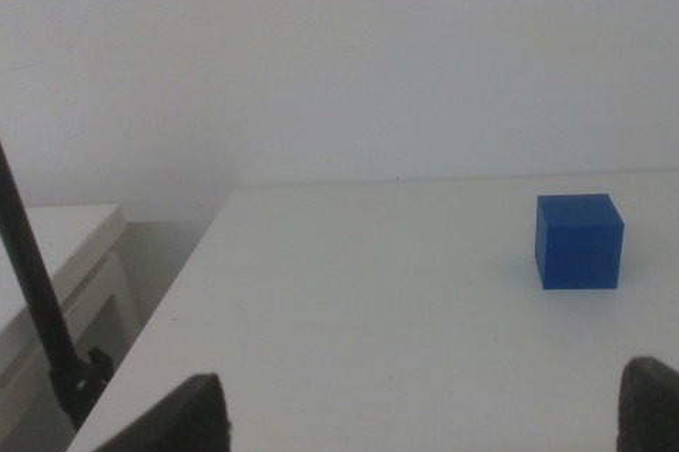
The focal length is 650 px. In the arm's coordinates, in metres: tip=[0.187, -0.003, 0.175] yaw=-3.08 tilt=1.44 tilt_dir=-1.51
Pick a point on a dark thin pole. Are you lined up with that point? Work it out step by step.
Dark thin pole: at (16, 235)
Going straight down, the gripper lands: below the picture
Offset right in the picture ≈ -0.259 m
Offset up in the picture ≈ 0.283 m
Picture right, in the arm's axes = (cos(yaw), sin(yaw)) = (cos(-3.08), sin(-3.08)) = (-0.998, -0.062)
Picture up, in the arm's axes = (-sin(yaw), cos(yaw)) = (0.062, -0.998)
Move = offset right * picture right + offset up * picture up = -0.259 * (-0.998, -0.062) + 0.283 * (0.062, -0.998) = (0.276, -0.266) m
Target = tip + move = (0.187, -0.003) + (0.276, -0.266) = (0.463, -0.269) m
Distance to move = sqrt(0.276^2 + (-0.266)^2) = 0.383 m
Lined up (within 0.02 m)? 0.383 >= 0.02, so no
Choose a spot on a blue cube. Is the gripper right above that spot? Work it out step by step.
Blue cube: at (578, 240)
Going straight down, the gripper lands: below the picture
Offset right in the picture ≈ 0.109 m
Offset up in the picture ≈ 0.302 m
Picture right, in the arm's axes = (cos(yaw), sin(yaw)) = (cos(-3.08), sin(-3.08)) = (-0.998, -0.062)
Picture up, in the arm's axes = (-sin(yaw), cos(yaw)) = (0.062, -0.998)
Move = offset right * picture right + offset up * picture up = 0.109 * (-0.998, -0.062) + 0.302 * (0.062, -0.998) = (-0.090, -0.308) m
Target = tip + move = (0.187, -0.003) + (-0.090, -0.308) = (0.097, -0.311) m
Distance to move = sqrt((-0.090)^2 + (-0.308)^2) = 0.321 m
Lined up (within 0.02 m)? 0.321 >= 0.02, so no
